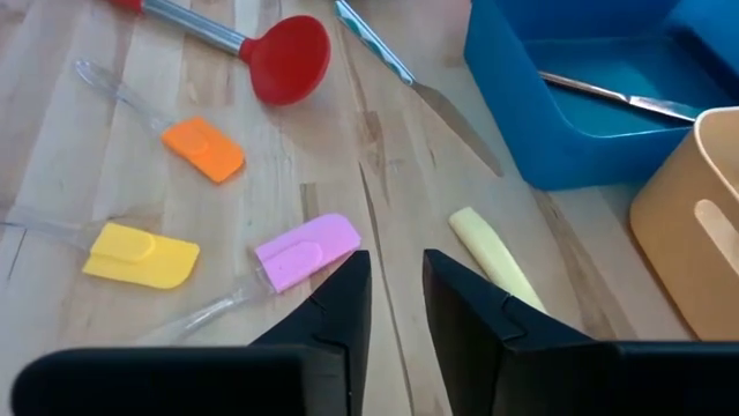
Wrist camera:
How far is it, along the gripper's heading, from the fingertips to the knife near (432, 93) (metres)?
About 0.236 m
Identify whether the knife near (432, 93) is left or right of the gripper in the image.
Right
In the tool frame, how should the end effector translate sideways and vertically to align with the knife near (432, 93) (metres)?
Right: 0.043 m / up: 0.033 m
